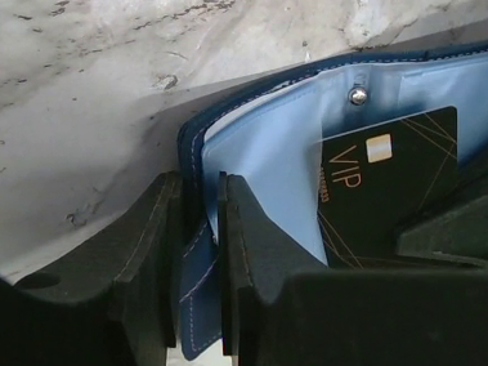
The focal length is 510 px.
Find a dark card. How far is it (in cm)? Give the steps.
Pixel: (388, 181)
Opposite edges: (318, 207), (456, 173)
Size in the image = √((456 - 318)² + (207 - 173)²) = 142 px
Physical size ≈ 5.4 cm
Depth = focal length · physical size / size in the image = 510 · 5.4 / 142 = 19.4 cm
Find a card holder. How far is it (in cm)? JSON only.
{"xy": [272, 142], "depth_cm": 16.1}
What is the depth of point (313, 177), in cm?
18.0
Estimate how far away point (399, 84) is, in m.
0.172
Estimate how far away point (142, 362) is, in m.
0.075
